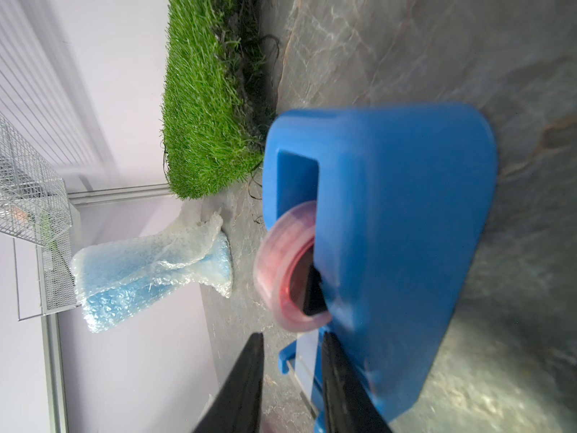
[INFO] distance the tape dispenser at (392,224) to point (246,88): 14 centimeters
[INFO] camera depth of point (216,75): 16 centimeters
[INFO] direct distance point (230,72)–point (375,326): 16 centimeters
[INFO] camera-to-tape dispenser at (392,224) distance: 6 centimeters
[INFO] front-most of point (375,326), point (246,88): Point (375,326)
